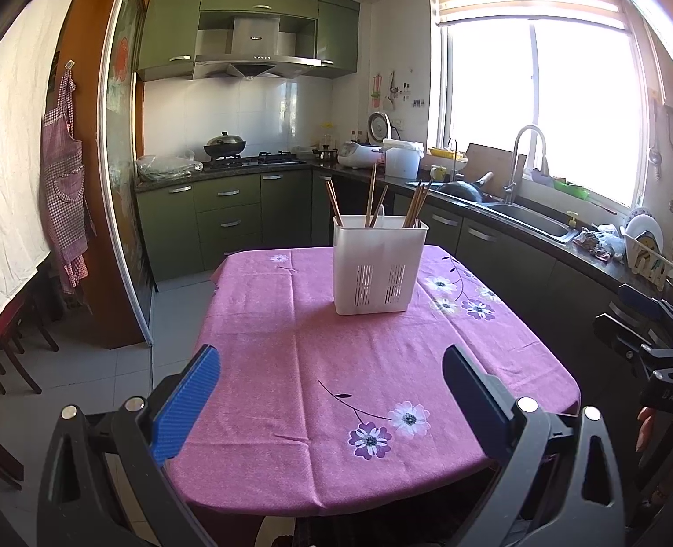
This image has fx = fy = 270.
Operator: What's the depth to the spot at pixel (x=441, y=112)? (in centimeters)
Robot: 153.7 cm.
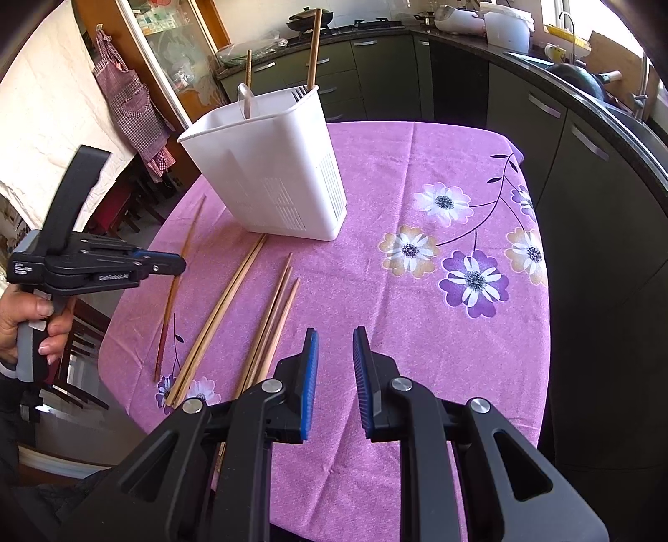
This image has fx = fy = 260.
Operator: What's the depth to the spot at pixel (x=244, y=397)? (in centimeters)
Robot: 7.1 cm.
